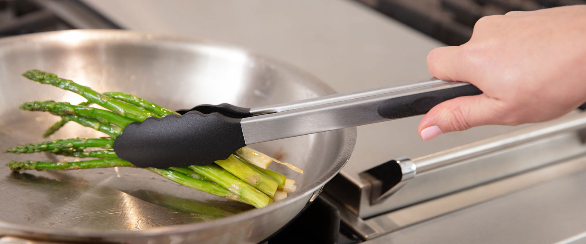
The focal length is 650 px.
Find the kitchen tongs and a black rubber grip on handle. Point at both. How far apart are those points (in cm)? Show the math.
Kitchen tongs: at (272, 122), depth ~ 40.5 cm
Black rubber grip on handle: at (422, 101), depth ~ 40.1 cm
Gap in the image plane ~ 9.4 cm
Depth gap = 40.5 - 40.1 = 0.4 cm
Distance = sqrt(gap in the image plane**2 + depth gap**2) = sqrt(9.4**2 + 0.4**2) = 9.4 cm
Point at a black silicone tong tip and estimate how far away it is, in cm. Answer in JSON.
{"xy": [180, 140], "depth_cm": 42.4}
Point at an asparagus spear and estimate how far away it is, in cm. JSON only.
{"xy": [117, 126], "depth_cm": 47.6}
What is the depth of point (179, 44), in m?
0.564
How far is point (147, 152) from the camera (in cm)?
43.7
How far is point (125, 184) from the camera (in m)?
0.472
